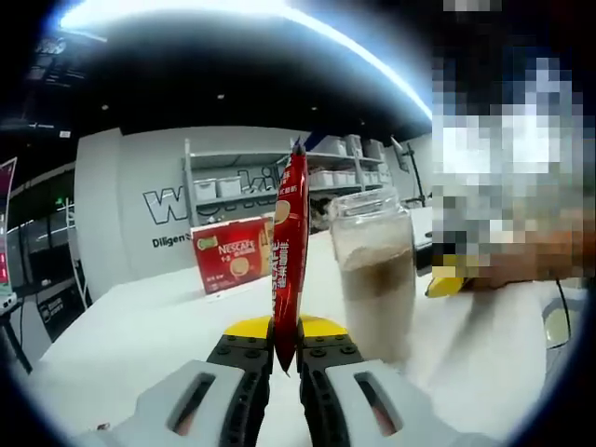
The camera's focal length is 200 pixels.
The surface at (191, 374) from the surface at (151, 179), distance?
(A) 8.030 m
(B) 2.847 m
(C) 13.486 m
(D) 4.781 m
B
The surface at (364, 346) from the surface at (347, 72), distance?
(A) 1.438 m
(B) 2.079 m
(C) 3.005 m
C
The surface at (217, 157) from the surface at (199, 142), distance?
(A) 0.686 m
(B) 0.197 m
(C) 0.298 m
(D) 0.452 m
A
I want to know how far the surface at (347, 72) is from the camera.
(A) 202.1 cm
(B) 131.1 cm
A
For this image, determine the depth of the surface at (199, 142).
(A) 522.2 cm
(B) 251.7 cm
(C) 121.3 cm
B
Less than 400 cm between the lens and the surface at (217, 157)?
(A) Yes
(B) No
A
